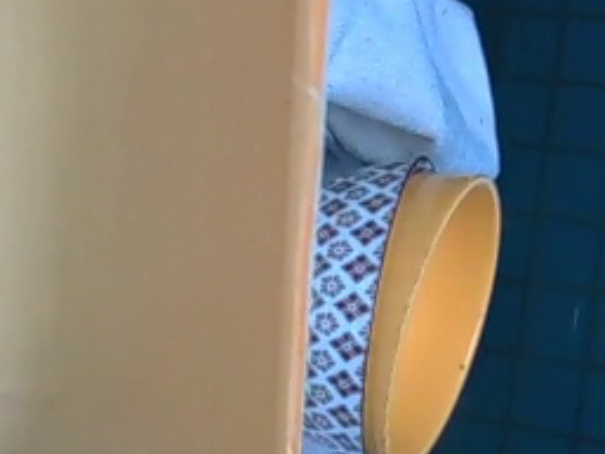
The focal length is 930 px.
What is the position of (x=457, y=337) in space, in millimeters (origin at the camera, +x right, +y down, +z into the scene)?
(64, 45, 384)

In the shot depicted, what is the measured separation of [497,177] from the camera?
20.21 inches

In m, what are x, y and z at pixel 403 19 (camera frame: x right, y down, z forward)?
(0.039, -0.079, 0.351)

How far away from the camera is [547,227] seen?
19.76 inches

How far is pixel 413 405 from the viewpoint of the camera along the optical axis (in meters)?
0.36

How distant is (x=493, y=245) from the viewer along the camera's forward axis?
37.6cm

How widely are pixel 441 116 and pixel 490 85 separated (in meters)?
0.16

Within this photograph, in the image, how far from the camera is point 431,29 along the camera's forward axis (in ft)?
1.49

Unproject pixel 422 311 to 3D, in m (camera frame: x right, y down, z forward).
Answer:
(0.048, 0.034, 0.374)

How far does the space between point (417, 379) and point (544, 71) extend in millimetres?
223

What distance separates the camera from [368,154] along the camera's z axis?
39.1cm

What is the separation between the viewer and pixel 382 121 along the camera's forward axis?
1.191ft

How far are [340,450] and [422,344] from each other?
0.233 feet

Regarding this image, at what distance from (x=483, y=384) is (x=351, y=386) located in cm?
22.4

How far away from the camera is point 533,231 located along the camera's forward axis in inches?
19.84

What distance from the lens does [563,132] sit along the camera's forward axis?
0.51 metres
